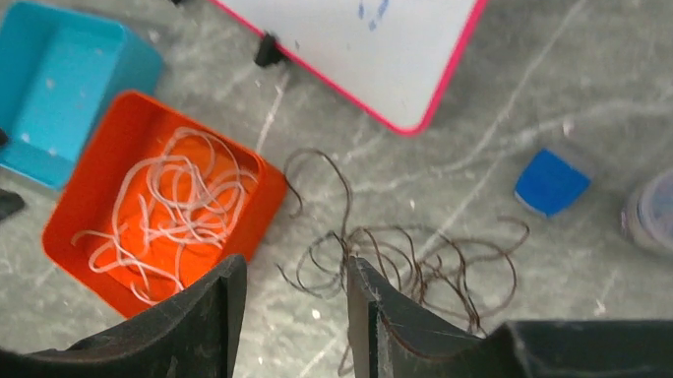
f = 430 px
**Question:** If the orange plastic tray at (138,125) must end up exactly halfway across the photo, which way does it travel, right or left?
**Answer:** right

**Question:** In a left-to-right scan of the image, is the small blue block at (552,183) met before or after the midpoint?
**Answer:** after

